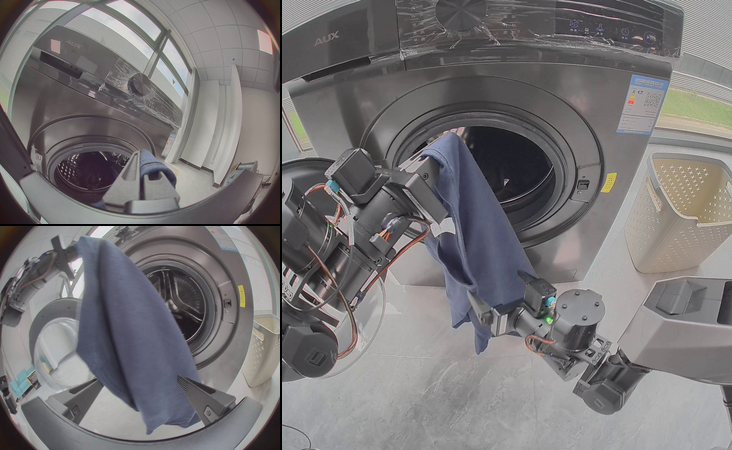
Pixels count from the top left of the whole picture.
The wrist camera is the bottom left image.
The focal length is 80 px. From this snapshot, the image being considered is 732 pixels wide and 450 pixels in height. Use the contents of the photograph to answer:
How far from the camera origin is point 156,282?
1.330 feet

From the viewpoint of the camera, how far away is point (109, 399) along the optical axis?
465mm

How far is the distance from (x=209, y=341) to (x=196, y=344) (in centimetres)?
4.1

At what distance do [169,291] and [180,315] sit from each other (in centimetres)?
16.0

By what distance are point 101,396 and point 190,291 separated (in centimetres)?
102.6

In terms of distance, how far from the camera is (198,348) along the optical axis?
197 mm

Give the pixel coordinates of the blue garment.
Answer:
(131,328)

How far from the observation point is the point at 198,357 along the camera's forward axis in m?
0.207

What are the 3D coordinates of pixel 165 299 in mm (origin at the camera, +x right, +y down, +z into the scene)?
(155, -234, 418)

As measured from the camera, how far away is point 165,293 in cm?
40.4

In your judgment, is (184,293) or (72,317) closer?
(72,317)

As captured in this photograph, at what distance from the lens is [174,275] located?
0.348 metres

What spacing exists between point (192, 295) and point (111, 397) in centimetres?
91.6

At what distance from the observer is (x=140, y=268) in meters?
0.174

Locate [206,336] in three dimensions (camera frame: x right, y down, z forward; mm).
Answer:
(187, -4, 169)

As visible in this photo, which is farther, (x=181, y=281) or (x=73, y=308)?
(x=181, y=281)

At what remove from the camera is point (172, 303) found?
1.359 ft
